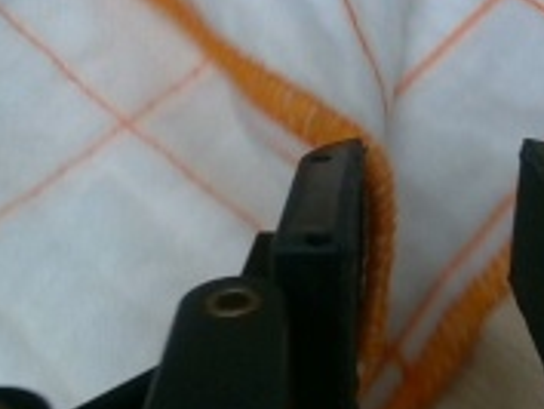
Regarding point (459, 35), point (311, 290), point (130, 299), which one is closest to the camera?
point (311, 290)

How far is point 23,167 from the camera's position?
147 mm

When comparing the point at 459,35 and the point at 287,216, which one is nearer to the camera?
the point at 287,216

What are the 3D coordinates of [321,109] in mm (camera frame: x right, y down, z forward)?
(11, -20, 138)

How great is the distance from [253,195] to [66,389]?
0.049m

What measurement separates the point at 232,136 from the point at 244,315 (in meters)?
0.080

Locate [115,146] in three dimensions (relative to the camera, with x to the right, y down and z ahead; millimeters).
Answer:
(-32, -13, 147)

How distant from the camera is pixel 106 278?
0.440 feet

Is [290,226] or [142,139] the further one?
[142,139]

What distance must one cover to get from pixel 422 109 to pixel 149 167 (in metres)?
0.060

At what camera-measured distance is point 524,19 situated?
0.153 meters

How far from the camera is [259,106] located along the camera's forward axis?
0.146m

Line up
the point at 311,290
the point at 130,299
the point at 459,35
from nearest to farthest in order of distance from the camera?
the point at 311,290 < the point at 130,299 < the point at 459,35

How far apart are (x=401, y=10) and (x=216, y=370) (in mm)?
113

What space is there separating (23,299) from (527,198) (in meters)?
0.094

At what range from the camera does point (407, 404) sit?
11.8cm

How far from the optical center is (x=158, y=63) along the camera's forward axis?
0.512ft

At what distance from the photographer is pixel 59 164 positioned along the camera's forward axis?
14.6cm

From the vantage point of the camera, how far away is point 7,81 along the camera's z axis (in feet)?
0.514

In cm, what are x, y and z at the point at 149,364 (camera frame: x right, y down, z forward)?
(-2.1, 2.8, 12.6)

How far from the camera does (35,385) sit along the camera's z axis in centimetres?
12.6

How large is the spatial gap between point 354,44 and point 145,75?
0.156 feet
